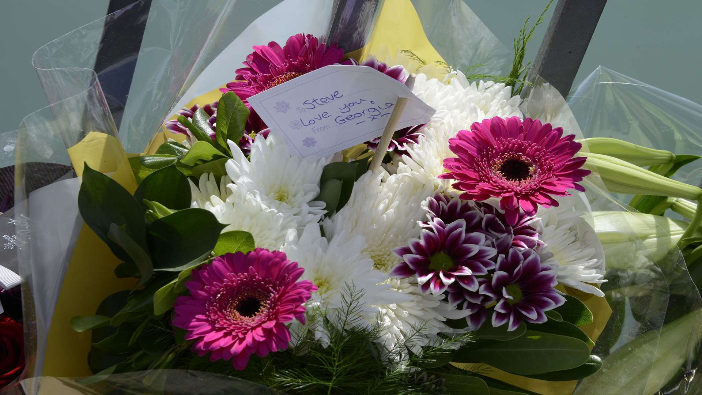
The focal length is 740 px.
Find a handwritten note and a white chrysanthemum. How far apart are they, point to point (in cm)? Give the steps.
Handwritten note: at (335, 108), depth: about 46.5 cm
White chrysanthemum: at (340, 279), depth: about 42.8 cm
Difference across the image: about 10.4 cm
Depth difference = 46.5 - 42.8 = 3.7 cm
Total distance = sqrt(difference across the image^2 + depth difference^2) = sqrt(10.4^2 + 3.7^2) = 11.0 cm
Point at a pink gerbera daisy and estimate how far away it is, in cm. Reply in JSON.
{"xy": [515, 164], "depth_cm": 47.3}
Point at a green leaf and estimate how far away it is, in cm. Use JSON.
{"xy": [529, 354], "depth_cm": 46.2}
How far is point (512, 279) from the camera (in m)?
0.449
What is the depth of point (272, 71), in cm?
53.5
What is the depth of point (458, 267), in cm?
44.2
